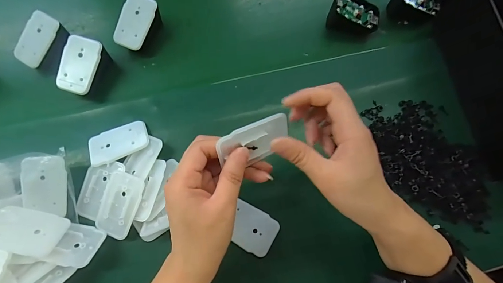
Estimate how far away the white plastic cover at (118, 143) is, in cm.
32.8
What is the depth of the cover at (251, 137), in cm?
24.4
